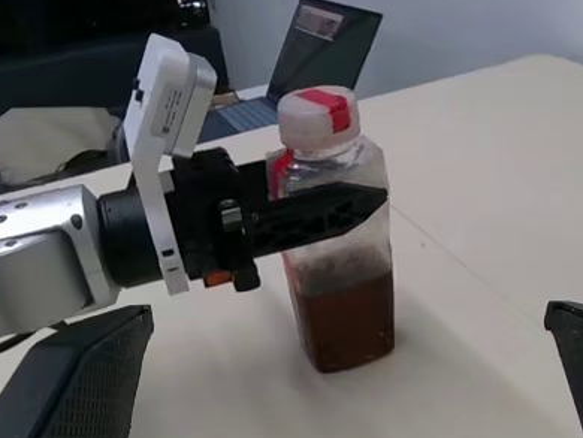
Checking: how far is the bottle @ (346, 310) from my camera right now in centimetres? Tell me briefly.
Roughly 33.9 cm.
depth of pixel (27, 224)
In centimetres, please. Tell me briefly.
Depth: 25.8 cm.
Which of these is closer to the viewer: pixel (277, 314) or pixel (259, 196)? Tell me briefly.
Closer: pixel (259, 196)
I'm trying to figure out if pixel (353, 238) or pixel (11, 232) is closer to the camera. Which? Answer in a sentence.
It's pixel (11, 232).
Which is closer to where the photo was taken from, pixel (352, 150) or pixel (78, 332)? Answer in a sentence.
Pixel (78, 332) is nearer the lens.
